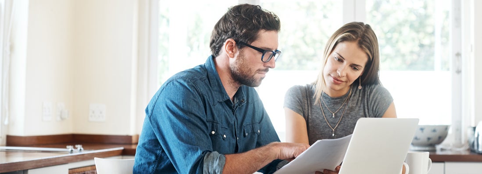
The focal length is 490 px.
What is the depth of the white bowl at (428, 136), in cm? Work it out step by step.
Endpoints: (411, 145), (450, 126)
Real size ≈ 22.9 cm
Size in the image = √((450 - 411)² + (145 - 126)²) = 43 px
Distance = focal length × real size / size in the image = 490 × 22.9 / 43 = 261.0 cm
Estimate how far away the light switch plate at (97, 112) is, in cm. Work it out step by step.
Endpoints: (97, 103), (97, 121)
Real size ≈ 11.3 cm
Size in the image = 121 - 103 = 18 px
Distance = focal length × real size / size in the image = 490 × 11.3 / 18 = 307.6 cm
